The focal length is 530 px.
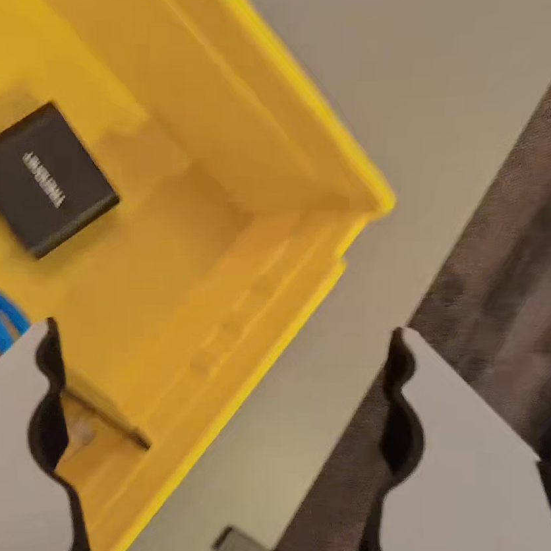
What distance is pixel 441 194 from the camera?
0.379 m

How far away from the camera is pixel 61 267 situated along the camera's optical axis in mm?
266

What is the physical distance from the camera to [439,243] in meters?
0.379

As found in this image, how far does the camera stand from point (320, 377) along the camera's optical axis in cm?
33.9

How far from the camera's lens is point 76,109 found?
270 millimetres

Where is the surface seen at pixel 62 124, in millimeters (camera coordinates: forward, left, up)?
(248, 98, 65)

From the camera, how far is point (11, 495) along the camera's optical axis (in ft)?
0.234

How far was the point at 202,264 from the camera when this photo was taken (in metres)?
0.300

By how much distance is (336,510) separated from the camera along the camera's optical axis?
1184mm

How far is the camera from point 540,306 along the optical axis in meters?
1.434
